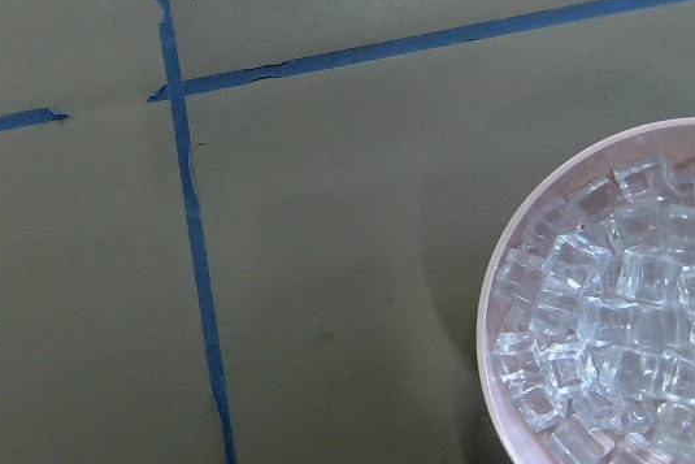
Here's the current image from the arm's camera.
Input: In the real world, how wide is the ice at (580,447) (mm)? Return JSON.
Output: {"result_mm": 28}
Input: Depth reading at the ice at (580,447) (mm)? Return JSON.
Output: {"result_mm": 310}
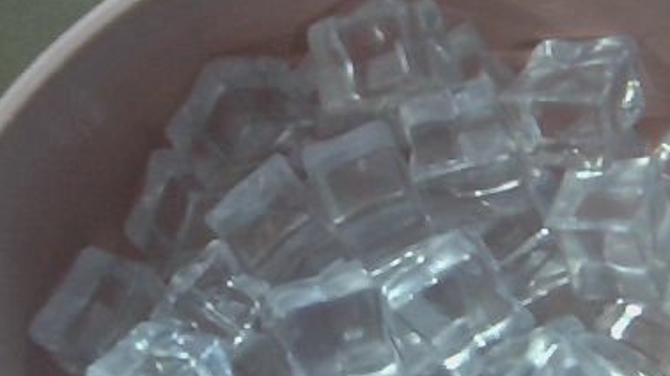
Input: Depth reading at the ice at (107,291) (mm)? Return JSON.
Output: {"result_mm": 183}
